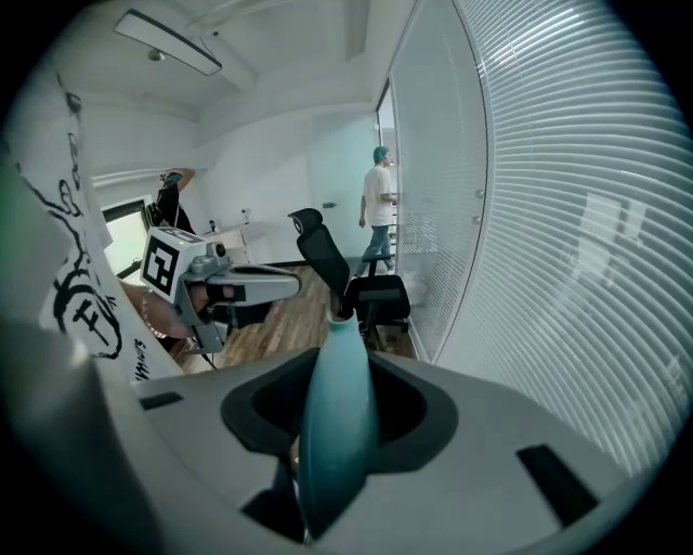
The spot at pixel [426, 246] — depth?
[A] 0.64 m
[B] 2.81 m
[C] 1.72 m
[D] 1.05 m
D
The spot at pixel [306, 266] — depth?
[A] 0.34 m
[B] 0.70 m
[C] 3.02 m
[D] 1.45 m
C
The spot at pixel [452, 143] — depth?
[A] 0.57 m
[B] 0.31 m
A
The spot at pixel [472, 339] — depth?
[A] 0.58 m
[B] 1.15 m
A
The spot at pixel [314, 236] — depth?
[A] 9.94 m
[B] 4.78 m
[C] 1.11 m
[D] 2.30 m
C
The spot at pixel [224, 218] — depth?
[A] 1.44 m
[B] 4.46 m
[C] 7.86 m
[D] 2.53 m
D
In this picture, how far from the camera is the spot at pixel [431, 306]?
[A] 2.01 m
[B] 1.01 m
B
